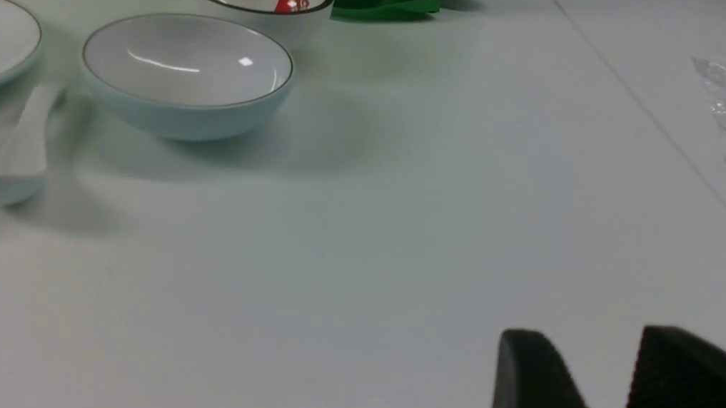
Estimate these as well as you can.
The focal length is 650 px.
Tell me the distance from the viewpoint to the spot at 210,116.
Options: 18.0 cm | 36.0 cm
36.0 cm
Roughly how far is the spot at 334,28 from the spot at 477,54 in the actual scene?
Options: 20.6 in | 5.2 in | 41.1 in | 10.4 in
5.2 in
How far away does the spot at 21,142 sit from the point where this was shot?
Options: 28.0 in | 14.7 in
14.7 in
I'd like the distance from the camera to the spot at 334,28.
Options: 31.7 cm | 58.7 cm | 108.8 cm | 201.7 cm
58.7 cm
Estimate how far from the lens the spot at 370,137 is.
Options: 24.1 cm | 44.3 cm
44.3 cm
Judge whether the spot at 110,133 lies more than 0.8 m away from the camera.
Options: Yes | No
No
